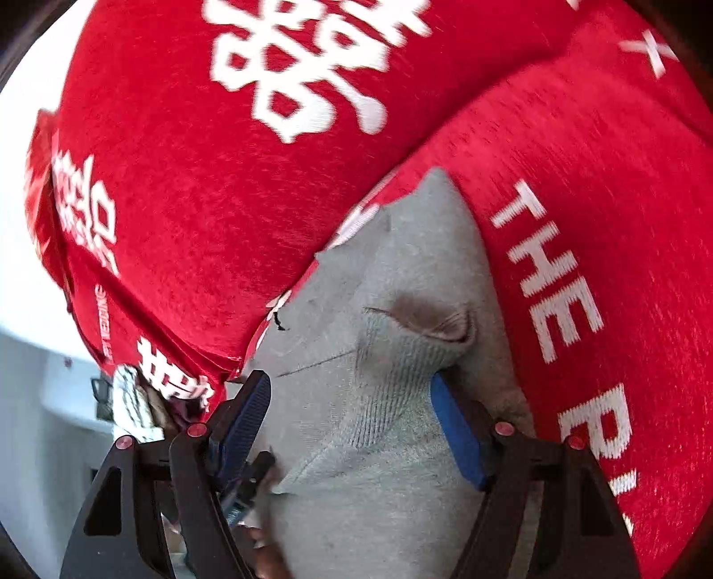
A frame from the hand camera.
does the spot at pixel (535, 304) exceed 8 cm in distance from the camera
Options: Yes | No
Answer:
Yes
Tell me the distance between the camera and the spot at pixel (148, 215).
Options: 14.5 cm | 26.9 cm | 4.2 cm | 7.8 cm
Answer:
26.9 cm
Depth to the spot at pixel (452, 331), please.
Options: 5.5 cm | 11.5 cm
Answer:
11.5 cm
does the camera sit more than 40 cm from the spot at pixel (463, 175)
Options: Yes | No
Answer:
No
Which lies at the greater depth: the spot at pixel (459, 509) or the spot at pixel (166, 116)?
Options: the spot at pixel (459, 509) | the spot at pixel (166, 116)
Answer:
the spot at pixel (166, 116)
